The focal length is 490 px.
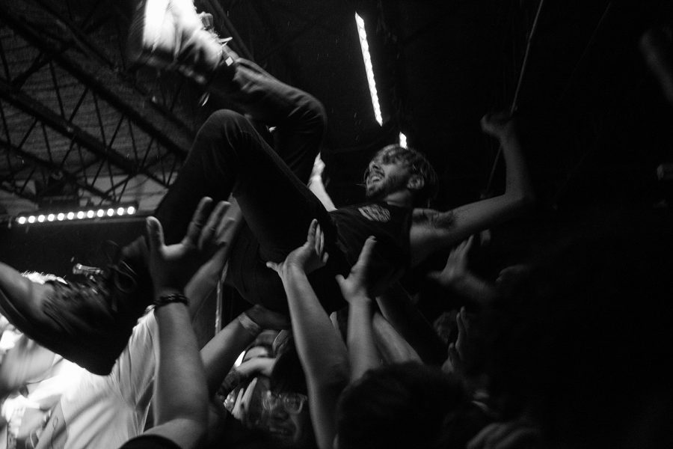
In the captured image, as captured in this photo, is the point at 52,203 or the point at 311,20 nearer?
the point at 311,20

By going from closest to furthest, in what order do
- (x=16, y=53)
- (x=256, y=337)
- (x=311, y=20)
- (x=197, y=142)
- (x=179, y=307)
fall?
(x=179, y=307)
(x=197, y=142)
(x=256, y=337)
(x=311, y=20)
(x=16, y=53)

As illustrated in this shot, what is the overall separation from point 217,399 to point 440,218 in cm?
115

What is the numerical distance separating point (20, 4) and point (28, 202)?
15.1ft

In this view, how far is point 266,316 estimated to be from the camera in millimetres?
1773

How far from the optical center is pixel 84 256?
6793 mm

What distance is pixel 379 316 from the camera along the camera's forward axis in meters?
1.69

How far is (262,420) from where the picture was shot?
193cm

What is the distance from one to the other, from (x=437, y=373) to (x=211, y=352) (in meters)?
0.95

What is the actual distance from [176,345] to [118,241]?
20.0ft

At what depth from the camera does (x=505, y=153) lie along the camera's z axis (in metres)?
2.17

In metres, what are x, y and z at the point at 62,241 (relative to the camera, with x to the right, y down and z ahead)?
(-3.93, 0.24, 7.01)

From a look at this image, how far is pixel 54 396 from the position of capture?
1562 mm

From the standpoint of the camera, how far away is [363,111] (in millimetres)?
5801

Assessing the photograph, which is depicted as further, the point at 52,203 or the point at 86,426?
the point at 52,203

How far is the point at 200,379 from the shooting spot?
1.01 meters

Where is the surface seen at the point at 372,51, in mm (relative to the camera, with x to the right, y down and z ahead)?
(295, -1436, 4055)

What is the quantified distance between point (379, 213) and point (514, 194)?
571 mm

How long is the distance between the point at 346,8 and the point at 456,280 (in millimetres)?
3233

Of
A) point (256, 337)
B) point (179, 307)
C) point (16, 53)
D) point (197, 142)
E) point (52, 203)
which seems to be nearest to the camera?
point (179, 307)

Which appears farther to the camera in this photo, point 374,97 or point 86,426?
point 374,97

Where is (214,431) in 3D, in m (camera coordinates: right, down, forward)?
(-0.36, 0.60, 1.42)

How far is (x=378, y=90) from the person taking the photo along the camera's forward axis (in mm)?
4523
